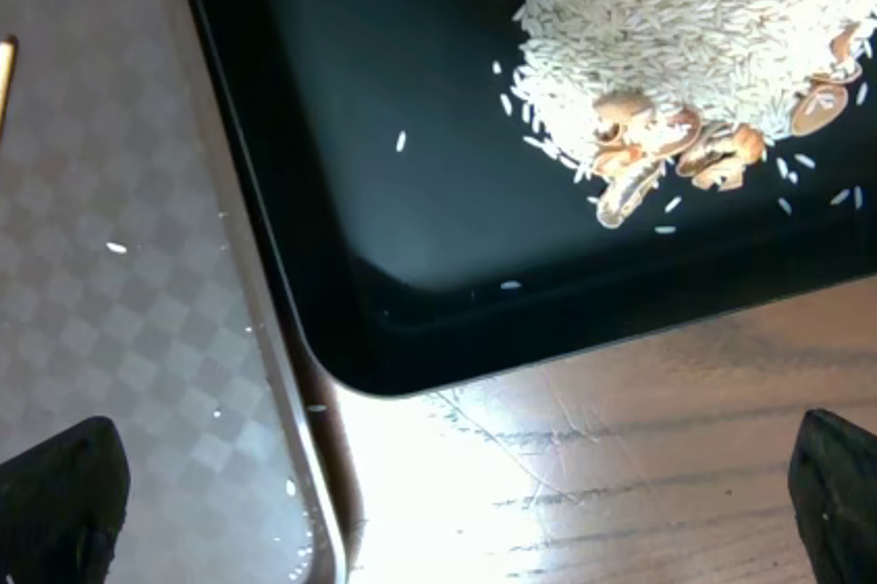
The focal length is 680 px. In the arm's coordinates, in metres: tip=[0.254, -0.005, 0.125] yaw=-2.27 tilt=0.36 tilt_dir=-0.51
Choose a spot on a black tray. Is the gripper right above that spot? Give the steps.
Black tray: at (352, 55)
Spot straight below the gripper: (474, 301)
Gap right in the picture ≈ -0.042 m
Gap up in the picture ≈ 0.082 m
Picture right, in the arm's axes = (cos(yaw), sin(yaw)) = (cos(-2.27), sin(-2.27)) = (-0.644, -0.765)
Picture up, in the arm's axes = (-sin(yaw), cos(yaw)) = (0.765, -0.644)
Move = gap right × picture right + gap up × picture up = -0.042 × (-0.644, -0.765) + 0.082 × (0.765, -0.644) = (0.090, -0.021) m
Goal = tip + move = (0.254, -0.005) + (0.090, -0.021) = (0.344, -0.026) m
Length of the move = √(0.090² + (-0.021)²) = 0.092 m
Lined up (within 0.02 m)? 0.092 ≥ 0.02, so no
